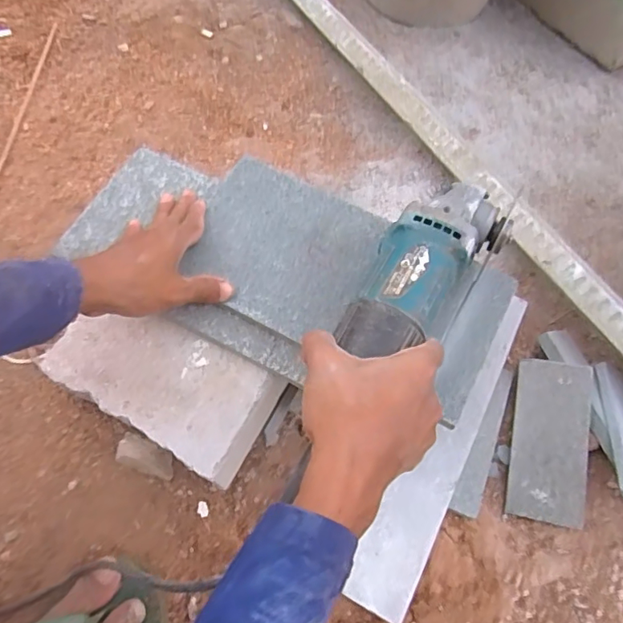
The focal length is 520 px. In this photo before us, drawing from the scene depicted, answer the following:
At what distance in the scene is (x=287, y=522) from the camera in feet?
0.858

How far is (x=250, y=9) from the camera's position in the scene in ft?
2.638

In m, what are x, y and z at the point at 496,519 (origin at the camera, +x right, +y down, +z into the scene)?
(0.175, 0.196, 0.492)

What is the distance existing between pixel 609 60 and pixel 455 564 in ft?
2.399

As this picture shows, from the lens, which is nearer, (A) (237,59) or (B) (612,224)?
(B) (612,224)

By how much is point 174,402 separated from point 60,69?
1.906 ft

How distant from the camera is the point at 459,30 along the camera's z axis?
772 millimetres

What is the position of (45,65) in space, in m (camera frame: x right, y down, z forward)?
(-0.390, -0.361, 0.754)

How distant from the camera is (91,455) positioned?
0.503 metres

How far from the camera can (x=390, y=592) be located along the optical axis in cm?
44.7

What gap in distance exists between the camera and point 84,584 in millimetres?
436

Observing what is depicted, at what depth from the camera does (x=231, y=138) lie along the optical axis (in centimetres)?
68.5

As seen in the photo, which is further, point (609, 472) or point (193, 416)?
point (609, 472)

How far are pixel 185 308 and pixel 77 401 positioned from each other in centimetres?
16.1

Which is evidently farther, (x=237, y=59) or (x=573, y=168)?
(x=237, y=59)

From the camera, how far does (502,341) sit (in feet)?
1.757

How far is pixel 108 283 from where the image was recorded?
0.381 m

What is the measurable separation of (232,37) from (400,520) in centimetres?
69.6

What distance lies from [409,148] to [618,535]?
48.6cm

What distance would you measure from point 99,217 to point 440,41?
1.850 ft

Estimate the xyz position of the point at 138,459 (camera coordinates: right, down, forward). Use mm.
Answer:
(-156, 133, 471)

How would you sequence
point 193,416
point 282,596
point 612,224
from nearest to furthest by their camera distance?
1. point 282,596
2. point 193,416
3. point 612,224

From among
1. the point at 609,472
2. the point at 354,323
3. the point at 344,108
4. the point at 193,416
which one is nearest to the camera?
the point at 354,323
